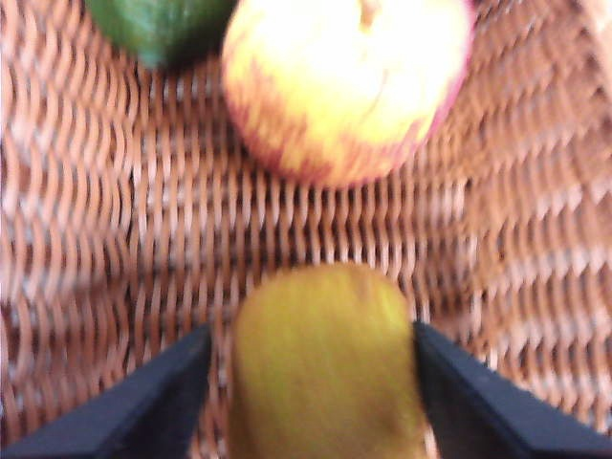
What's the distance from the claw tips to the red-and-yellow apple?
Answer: 6.7cm
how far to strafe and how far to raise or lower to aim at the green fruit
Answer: left by 4.9cm, up by 8.2cm
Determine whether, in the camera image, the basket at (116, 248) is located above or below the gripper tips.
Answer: above
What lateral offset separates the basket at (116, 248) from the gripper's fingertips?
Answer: left by 6.7cm
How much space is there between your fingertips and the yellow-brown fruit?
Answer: 1.9cm
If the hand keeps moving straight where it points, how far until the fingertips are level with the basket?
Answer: 2.9cm
